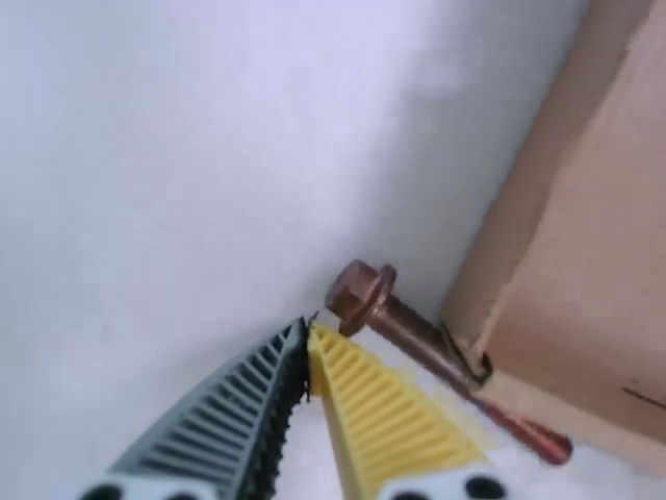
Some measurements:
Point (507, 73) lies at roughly 15 centimetres from the camera.
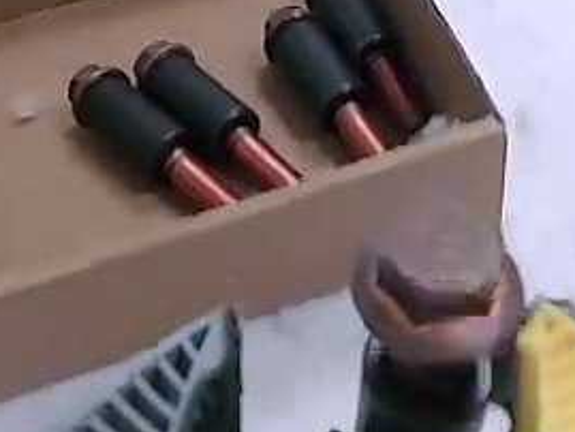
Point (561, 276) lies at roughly 27 centimetres from the camera.
